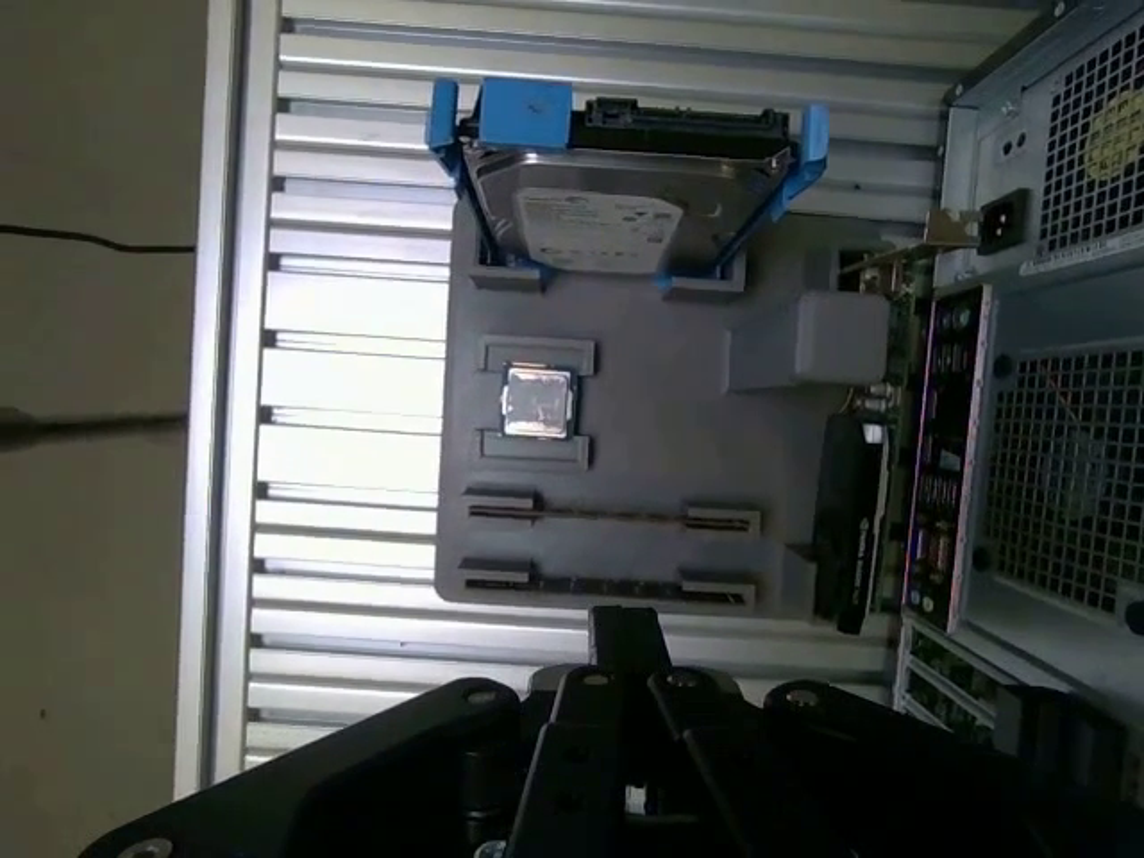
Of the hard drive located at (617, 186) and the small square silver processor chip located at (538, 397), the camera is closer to the hard drive.
